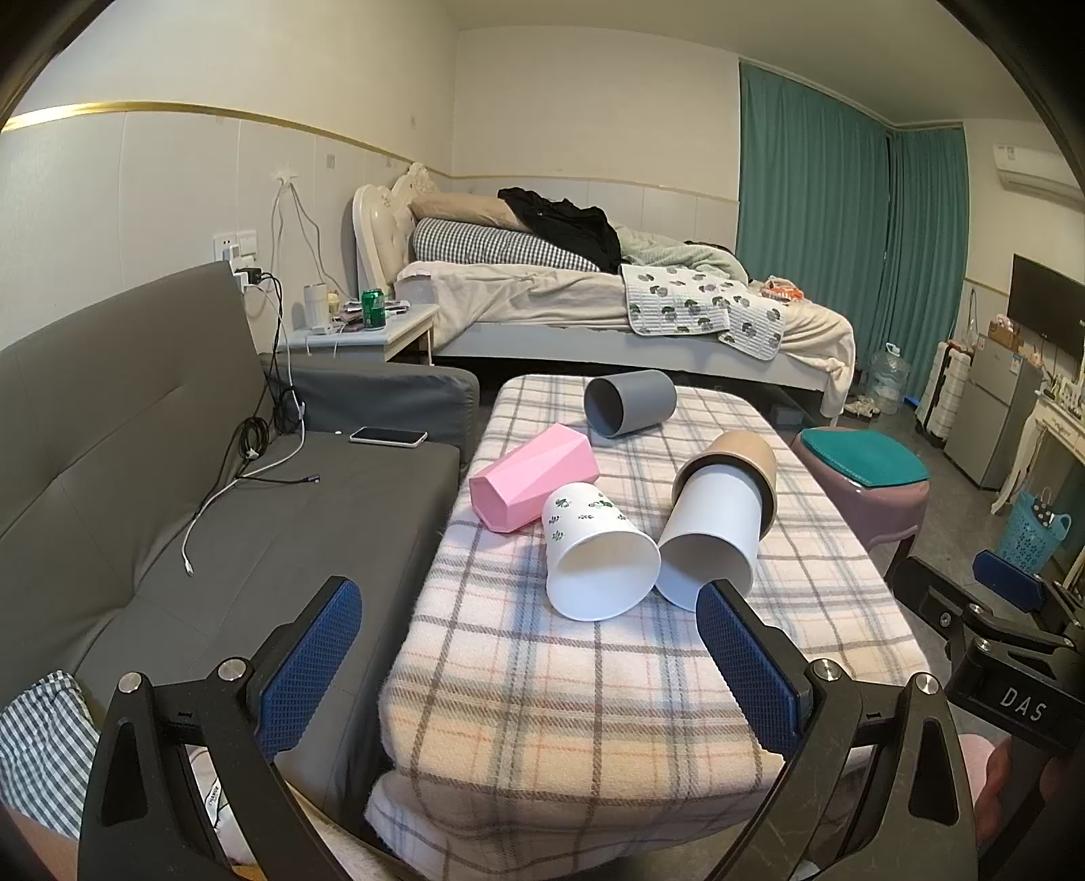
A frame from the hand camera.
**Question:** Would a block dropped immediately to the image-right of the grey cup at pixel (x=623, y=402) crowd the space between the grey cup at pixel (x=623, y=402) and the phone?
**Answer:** No.

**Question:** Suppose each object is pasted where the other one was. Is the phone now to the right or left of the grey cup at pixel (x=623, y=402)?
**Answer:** Right.

